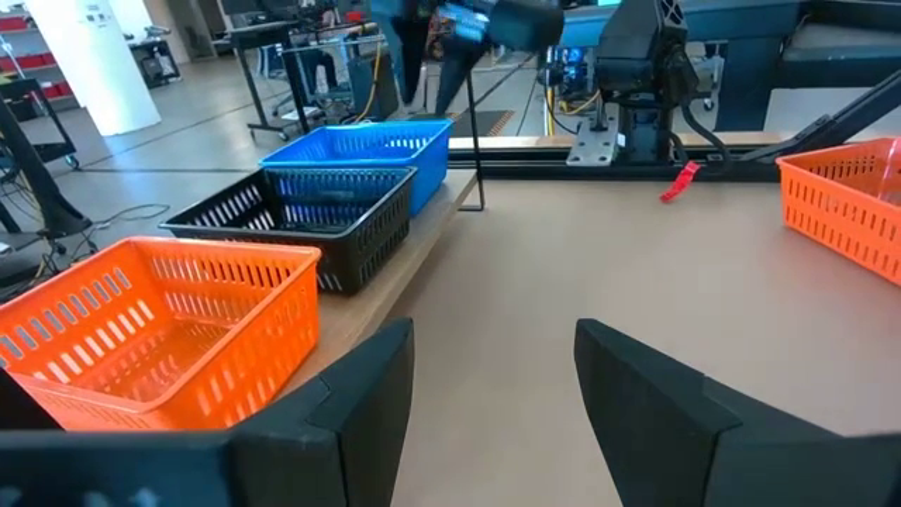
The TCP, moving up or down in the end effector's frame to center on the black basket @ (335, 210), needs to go 4 cm down.
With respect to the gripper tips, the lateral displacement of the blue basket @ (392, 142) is 8 cm left.
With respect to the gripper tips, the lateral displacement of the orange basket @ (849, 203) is 27 cm right.
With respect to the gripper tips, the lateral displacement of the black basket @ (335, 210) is 12 cm left.
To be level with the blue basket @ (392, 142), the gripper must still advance 38 cm.
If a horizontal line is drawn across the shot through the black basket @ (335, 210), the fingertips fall below it.
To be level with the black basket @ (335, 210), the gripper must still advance 29 cm.
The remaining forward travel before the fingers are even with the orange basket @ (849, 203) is 22 cm.
